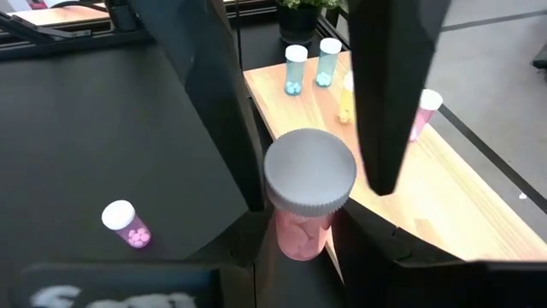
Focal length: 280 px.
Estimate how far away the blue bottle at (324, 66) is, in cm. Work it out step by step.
Physical size ≈ 6.4 cm
Endpoints: (319, 85), (333, 37)
Size in pixels = √((333 - 319)² + (85 - 37)²) = 50 px
Distance = focal length × physical size / size in pixels = 280 × 6.4 / 50 = 35.8 cm
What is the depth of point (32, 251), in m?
0.283
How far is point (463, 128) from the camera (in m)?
1.597
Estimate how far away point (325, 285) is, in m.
0.272
